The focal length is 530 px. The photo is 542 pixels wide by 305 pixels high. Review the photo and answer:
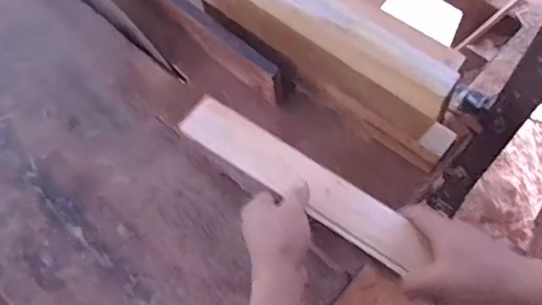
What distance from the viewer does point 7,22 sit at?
0.832m

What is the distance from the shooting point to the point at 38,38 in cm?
82.0

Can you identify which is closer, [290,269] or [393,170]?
[290,269]

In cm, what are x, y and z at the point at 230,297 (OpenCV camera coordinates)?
(-5.0, 18.0, 65.2)

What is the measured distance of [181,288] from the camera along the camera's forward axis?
26.20 inches

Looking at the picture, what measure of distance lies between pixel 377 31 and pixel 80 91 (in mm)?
437

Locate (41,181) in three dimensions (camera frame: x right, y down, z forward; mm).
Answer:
(-318, 40, 728)

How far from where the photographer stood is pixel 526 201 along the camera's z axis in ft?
4.141

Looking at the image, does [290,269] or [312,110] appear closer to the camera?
[290,269]

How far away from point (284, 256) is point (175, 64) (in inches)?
14.71

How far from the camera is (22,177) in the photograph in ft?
2.396

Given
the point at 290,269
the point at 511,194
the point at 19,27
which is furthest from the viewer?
the point at 511,194

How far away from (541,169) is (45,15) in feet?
3.749

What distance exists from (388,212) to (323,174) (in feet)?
0.287

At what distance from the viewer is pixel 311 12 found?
662 mm

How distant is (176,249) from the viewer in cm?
68.4

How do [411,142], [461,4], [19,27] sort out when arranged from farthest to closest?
[461,4], [19,27], [411,142]

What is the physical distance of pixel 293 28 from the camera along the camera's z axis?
69.9 cm

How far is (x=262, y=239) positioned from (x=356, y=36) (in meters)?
0.279

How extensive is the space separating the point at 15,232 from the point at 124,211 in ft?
0.481

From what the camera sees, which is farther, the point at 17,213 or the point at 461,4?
the point at 461,4

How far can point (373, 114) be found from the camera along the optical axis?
68.1 centimetres

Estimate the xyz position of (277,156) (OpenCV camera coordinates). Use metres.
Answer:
(0.008, 0.005, 0.644)
